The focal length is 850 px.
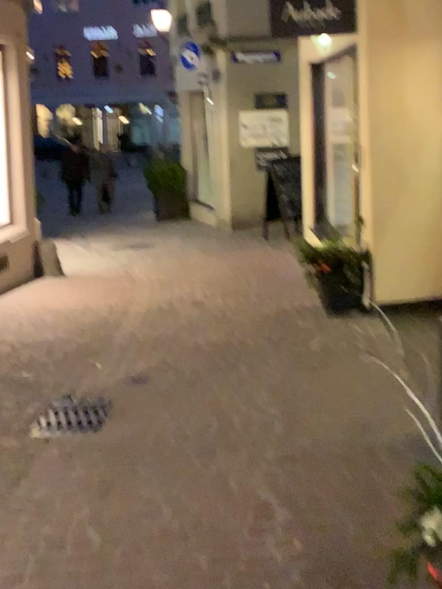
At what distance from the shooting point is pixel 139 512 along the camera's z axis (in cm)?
335

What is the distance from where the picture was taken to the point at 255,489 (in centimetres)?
353

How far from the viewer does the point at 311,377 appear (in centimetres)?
473

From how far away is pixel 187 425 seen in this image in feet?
13.9

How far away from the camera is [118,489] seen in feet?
11.8

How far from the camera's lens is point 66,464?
12.7 ft
